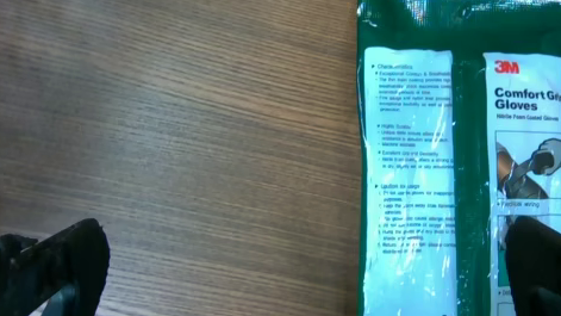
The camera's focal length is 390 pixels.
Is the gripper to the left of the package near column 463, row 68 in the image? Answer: Yes
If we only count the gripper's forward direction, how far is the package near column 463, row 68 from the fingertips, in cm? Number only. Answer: 14.6
